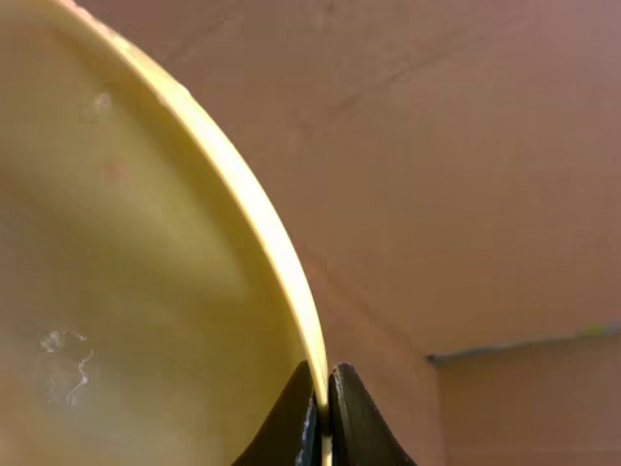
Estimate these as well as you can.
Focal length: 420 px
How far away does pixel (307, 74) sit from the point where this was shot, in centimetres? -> 43.8 centimetres.
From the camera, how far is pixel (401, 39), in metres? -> 0.403 metres.
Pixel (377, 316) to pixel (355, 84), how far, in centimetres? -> 48.0 centimetres.
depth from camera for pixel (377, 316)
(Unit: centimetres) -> 79.7 centimetres.
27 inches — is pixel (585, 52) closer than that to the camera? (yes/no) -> Yes.
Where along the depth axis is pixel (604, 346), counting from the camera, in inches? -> 28.4 inches.
